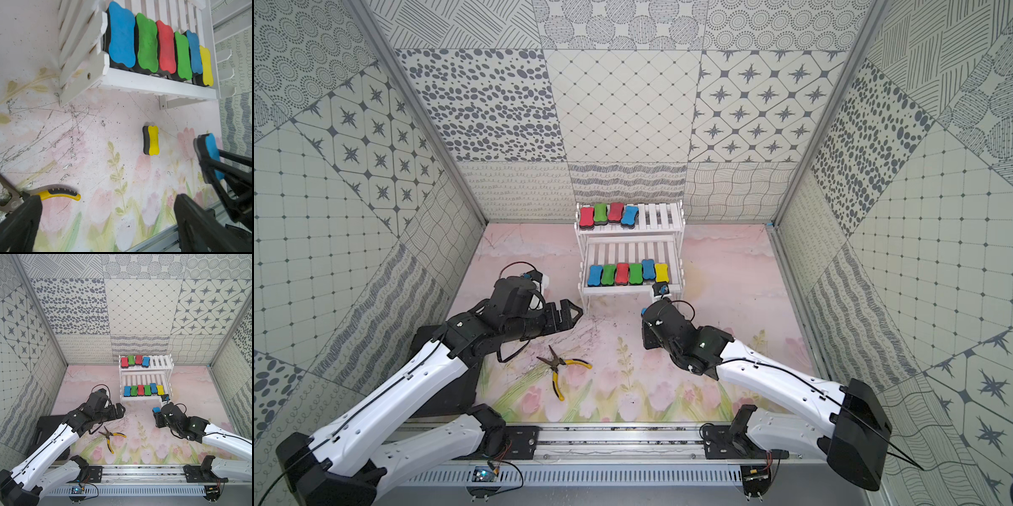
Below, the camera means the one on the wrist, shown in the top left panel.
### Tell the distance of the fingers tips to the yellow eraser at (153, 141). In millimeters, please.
The gap is 288 millimeters.

